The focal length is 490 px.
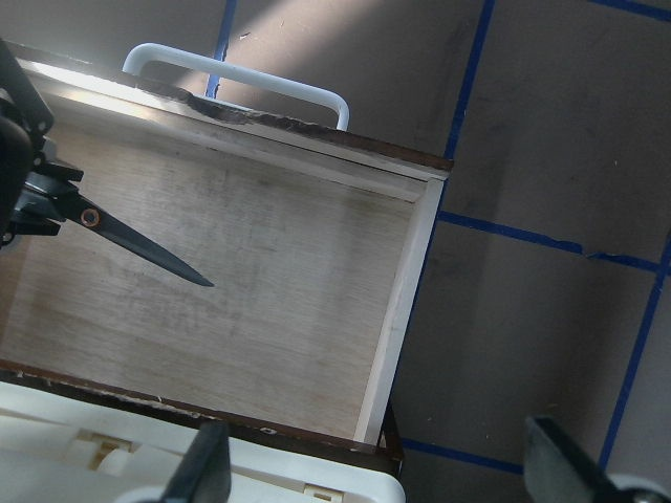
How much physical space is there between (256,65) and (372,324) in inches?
10.93

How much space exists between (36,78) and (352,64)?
0.268 m

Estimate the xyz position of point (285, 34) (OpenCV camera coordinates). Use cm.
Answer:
(-4.9, -21.1, 46.8)

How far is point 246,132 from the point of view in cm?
33.9

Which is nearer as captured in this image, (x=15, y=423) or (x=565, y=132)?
(x=15, y=423)

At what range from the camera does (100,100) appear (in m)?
0.336

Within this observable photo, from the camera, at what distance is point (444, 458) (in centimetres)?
50.4

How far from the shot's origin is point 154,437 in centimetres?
26.9

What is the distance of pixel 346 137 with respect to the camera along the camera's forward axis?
31.4cm

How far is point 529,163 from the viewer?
47.5 centimetres

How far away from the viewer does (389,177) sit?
0.345 meters

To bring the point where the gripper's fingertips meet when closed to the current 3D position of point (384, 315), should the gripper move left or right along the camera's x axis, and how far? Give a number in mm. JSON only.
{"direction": "right", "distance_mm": 24}

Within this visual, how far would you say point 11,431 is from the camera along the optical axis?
0.804 feet

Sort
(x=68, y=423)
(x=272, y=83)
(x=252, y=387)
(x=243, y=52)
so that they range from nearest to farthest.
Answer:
(x=68, y=423) → (x=272, y=83) → (x=252, y=387) → (x=243, y=52)

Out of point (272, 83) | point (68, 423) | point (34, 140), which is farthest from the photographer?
point (272, 83)

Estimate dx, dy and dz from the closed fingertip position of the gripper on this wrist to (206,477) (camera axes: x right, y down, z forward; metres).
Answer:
(-0.045, -0.002, -0.040)

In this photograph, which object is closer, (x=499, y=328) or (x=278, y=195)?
(x=278, y=195)

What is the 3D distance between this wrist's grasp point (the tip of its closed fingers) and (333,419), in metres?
0.220

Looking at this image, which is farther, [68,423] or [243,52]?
[243,52]

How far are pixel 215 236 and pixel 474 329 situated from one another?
27.5 centimetres

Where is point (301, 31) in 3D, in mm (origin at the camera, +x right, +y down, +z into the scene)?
(-34, -213, 468)

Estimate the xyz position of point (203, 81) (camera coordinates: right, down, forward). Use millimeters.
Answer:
(-130, -168, 474)

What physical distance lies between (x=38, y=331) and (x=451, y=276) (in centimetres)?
36.2

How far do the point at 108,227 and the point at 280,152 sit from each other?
0.125 metres

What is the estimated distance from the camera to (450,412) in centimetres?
50.0

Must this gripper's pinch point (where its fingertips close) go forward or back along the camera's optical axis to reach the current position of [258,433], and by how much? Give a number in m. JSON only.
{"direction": "forward", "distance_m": 0.126}

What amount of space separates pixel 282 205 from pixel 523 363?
0.980 ft
